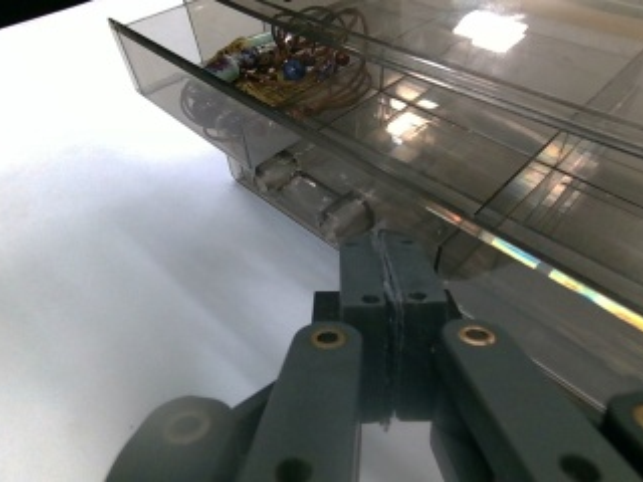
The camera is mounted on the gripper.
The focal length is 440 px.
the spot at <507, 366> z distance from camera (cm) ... 6.1
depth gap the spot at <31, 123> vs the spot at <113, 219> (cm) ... 7.1
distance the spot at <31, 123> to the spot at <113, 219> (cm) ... 13.4
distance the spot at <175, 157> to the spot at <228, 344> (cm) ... 13.7
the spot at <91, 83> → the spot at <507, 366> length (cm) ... 37.0
